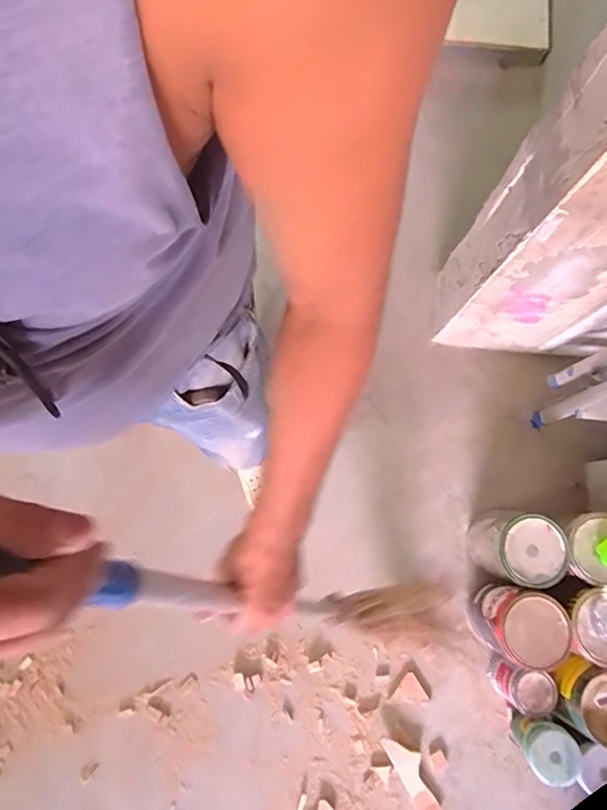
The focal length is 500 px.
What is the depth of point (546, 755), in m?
1.092
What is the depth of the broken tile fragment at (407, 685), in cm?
124.4
